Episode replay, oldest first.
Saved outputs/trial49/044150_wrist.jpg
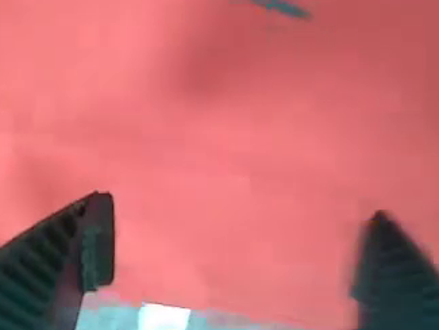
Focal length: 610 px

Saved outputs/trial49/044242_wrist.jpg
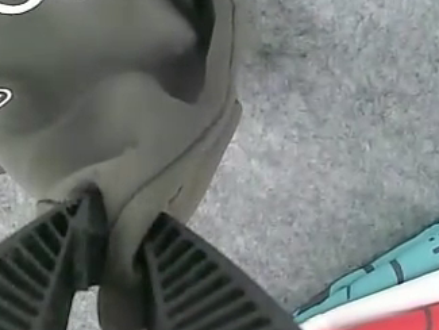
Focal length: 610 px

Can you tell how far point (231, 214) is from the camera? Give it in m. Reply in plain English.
Roughly 0.297 m.
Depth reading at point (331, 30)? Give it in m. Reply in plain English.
About 0.295 m.
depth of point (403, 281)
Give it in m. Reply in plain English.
0.299 m.
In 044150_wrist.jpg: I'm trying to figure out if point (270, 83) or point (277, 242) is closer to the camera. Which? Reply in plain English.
Point (270, 83), it seems.
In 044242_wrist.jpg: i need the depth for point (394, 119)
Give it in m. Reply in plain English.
It's 0.309 m away.
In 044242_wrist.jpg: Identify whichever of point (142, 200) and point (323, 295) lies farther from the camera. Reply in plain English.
Point (323, 295) is farther.
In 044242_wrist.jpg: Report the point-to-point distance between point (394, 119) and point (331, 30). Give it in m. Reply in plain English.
roughly 0.054 m
